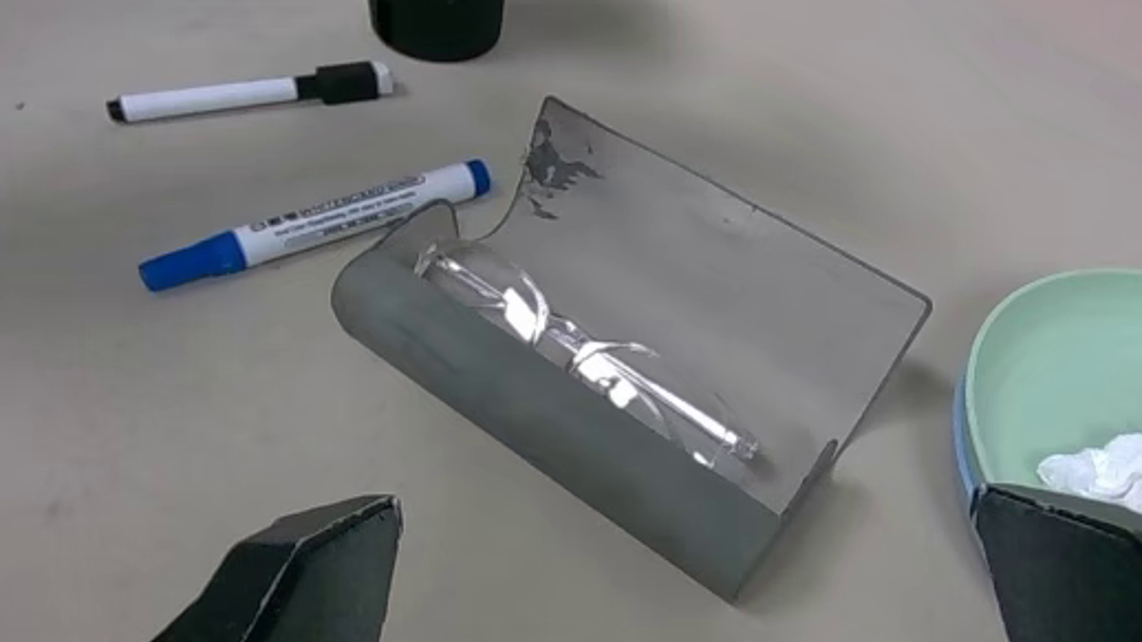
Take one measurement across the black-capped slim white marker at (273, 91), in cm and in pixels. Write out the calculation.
True size ≈ 9.9 cm
Edges: (109, 112), (394, 77)
Size in the image = √((394 - 109)² + (112 - 77)²) = 287 px
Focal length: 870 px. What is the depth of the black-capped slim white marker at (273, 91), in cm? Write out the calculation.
Distance from the camera = focal length × true size / size in the image = 870 × 9.9 / 287 = 30.0 cm
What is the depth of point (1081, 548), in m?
0.08
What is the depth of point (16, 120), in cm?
29.5
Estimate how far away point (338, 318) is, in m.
0.26
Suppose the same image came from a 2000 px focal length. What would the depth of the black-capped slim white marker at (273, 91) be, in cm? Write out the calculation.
Distance from the camera = focal length × true size / size in the image = 2000 × 9.9 / 287 = 69.0 cm
